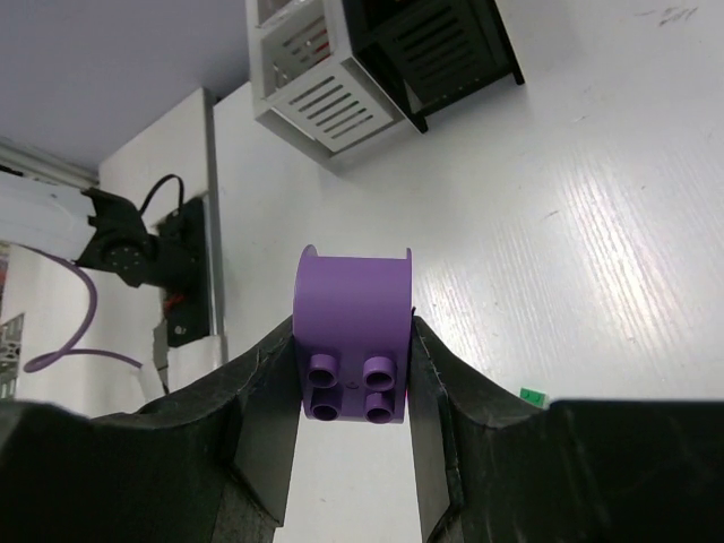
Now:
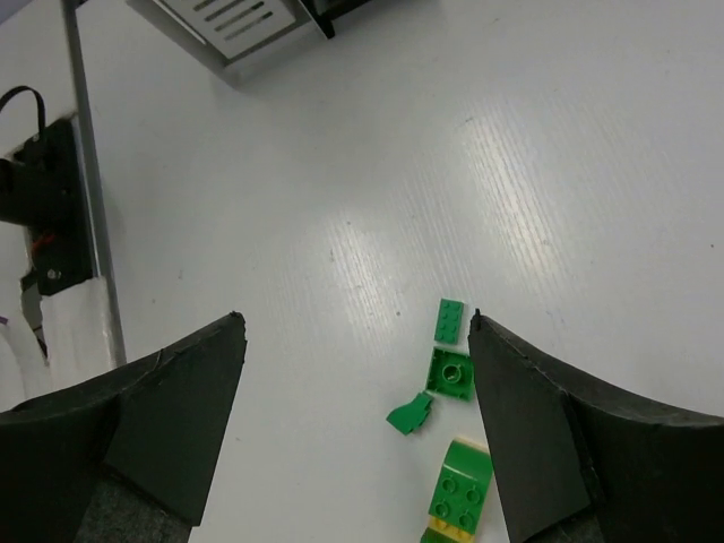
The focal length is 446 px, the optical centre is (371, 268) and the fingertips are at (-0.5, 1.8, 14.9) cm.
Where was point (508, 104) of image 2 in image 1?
[594, 200]
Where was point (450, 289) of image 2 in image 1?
[533, 378]
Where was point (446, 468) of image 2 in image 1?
out of view
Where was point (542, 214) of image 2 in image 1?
[629, 311]
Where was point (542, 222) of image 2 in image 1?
[629, 319]
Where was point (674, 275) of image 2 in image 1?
out of view
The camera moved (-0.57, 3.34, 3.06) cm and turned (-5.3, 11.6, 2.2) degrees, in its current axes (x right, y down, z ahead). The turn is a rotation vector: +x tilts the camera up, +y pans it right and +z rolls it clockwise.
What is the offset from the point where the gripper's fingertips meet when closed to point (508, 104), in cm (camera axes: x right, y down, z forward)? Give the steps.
Same point in image 1: (594, 200)
Lens distortion: small
Without the rotation = (594, 200) rotated by (5.3, -11.6, -2.2) degrees = (490, 157)
Parallax in y = 157 - 104 = 53 px
Pixels from centre = 157 - 268 = -111 px
Depth = (focal length * move down - pixels from centre * move ahead) / parallax = (446 * 3.34 - (-111) * 3.06) / 53 = (1489.64 - (-339.66)) / 53 = 1829.3 / 53 = 34.5 cm
Right of the camera: about 10.7 cm
Down from the camera: about -12.8 cm
Offset = (right, down, depth) - fingertips = (10.7, -12.8, 34.5) - (-0.5, 1.8, 14.9) = (11.2, -14.6, 19.6) cm
Between the fingers? no
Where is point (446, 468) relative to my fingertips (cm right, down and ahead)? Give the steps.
Same point in image 1: out of view, so can't triangulate
Depth: about 29.2 cm
Right of the camera = (x - centre x) * depth / focal length = (446 - 371) * 29.2 / 446 = 4.9 cm
Down from the camera = (y - centre y) * depth / focal length = (468 - 268) * 29.2 / 446 = 13.1 cm
Offset = (right, down, depth) - fingertips = (4.9, 13.1, 29.2) - (-0.5, 1.8, 14.9) = (5.4, 11.3, 14.3) cm
Between the fingers? no
